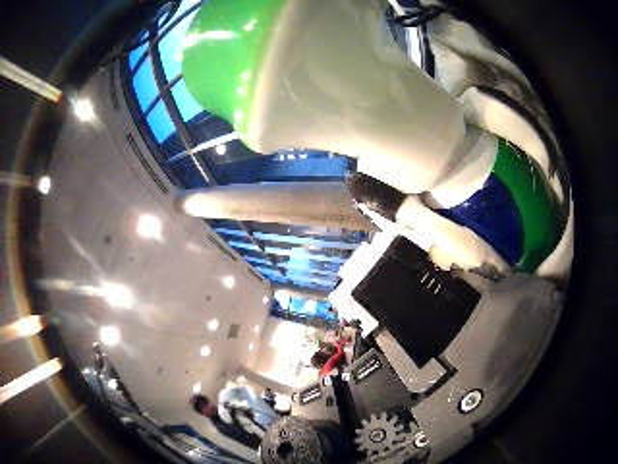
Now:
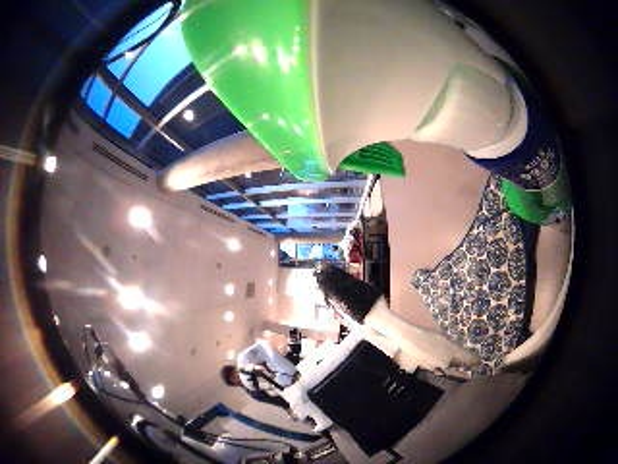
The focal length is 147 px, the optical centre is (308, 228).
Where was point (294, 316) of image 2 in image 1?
[273, 368]
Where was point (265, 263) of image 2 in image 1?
[255, 308]
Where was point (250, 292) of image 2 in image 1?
[232, 333]
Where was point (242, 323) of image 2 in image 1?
[216, 361]
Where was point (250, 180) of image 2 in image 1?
[261, 225]
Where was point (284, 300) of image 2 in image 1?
[266, 350]
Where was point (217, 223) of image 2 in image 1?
[218, 255]
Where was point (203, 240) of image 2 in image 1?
[201, 269]
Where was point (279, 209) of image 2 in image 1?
[281, 258]
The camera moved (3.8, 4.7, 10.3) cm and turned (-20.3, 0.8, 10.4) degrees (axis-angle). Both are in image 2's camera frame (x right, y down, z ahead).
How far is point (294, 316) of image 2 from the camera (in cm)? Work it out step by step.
In image 1: (273, 368)
Lens distortion: too large to triangulate
Estimated depth ≈ 575.7 cm
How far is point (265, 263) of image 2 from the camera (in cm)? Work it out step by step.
In image 1: (255, 308)
Lens distortion: too large to triangulate
Estimated depth ≈ 602.1 cm
